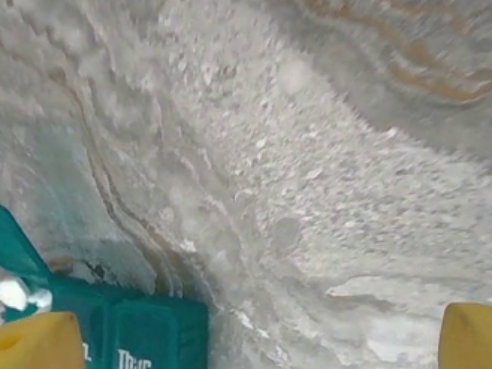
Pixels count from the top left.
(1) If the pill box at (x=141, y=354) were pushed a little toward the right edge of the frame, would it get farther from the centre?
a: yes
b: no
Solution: b
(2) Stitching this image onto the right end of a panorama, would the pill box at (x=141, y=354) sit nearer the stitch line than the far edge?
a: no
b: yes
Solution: b
